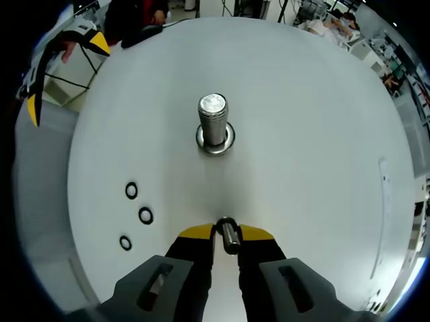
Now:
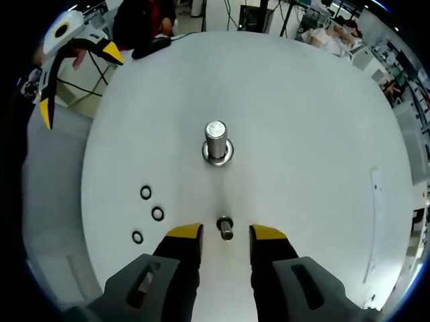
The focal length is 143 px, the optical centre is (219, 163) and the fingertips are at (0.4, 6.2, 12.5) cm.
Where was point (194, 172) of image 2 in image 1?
[187, 164]
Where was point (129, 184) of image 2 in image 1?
[114, 181]
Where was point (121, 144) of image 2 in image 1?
[106, 137]
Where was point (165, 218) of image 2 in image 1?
[154, 221]
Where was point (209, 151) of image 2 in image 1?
[205, 136]
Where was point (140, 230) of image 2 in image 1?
[127, 235]
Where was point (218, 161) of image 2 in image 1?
[217, 149]
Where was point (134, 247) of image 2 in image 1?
[123, 253]
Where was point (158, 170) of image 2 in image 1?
[145, 163]
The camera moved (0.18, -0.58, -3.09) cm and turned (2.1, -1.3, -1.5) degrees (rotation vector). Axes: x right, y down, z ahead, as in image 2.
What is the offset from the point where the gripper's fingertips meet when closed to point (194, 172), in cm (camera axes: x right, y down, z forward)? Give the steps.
In image 1: (187, 164)
Lens distortion: small
With the camera's turn undone = (187, 164) rotated by (-2.1, 1.3, 1.5) degrees = (190, 168)
Shift in x = 190 - 194 = -4 px, too small to triangulate
Depth ≈ 17.3 cm
Right of the camera = (x - centre x) · depth / focal length = (194 - 219) · 17.3 / 143 = -3.0 cm
Down from the camera = (y - centre y) · depth / focal length = (172 - 163) · 17.3 / 143 = 1.1 cm
From the fingertips = (right, down, depth) - fingertips = (-3.0, 1.1, 17.3) - (0.4, 6.2, 12.5) = (-3.4, -5.1, 4.8) cm
Would closing now pinch that exact spot? no
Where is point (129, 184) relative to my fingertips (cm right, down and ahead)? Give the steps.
In image 1: (114, 181)
Lens distortion: too large to triangulate
Depth ≈ 16.9 cm
Right of the camera ≈ -12.6 cm
Down from the camera ≈ 2.8 cm
From the fingertips = (right, down, depth) - fingertips = (-12.6, 2.8, 16.9) - (0.4, 6.2, 12.5) = (-13.0, -3.4, 4.4) cm
Would closing now pinch that exact spot? no
